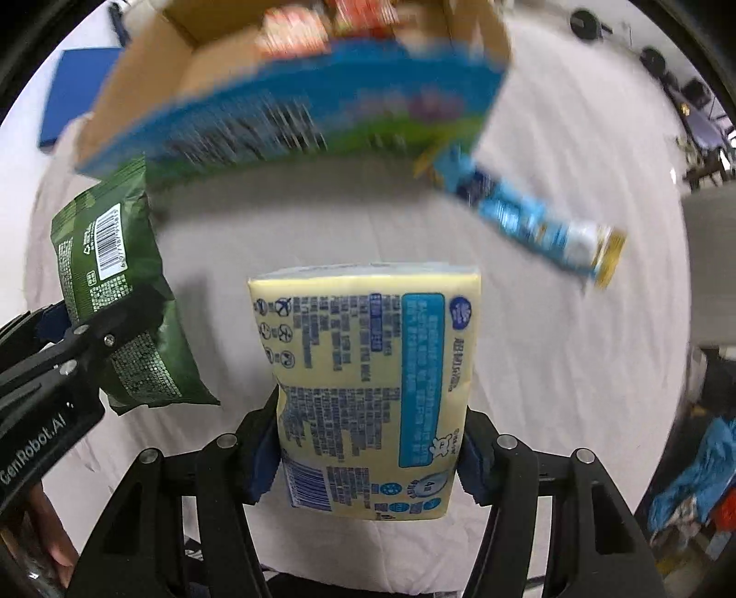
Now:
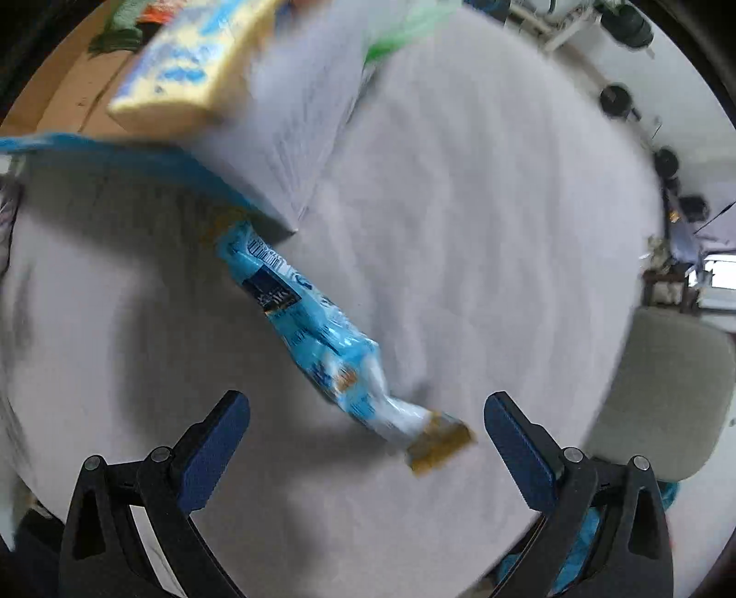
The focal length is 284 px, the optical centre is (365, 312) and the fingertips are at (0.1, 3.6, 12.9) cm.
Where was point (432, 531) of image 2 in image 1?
[625, 372]
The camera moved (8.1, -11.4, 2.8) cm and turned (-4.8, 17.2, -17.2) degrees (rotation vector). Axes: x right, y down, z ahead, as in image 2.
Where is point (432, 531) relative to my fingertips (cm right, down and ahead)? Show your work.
Same point in image 1: (625, 372)
Lens distortion: too large to triangulate
Depth by eye ≈ 19.1 cm
Right of the camera ≈ 6.0 cm
Down from the camera ≈ 19.4 cm
Offset = (right, down, depth) − fingertips = (6.0, 19.4, 19.1) − (0.1, 3.6, 12.9) = (5.9, 15.8, 6.2) cm
Is that point where the fingertips would close? no
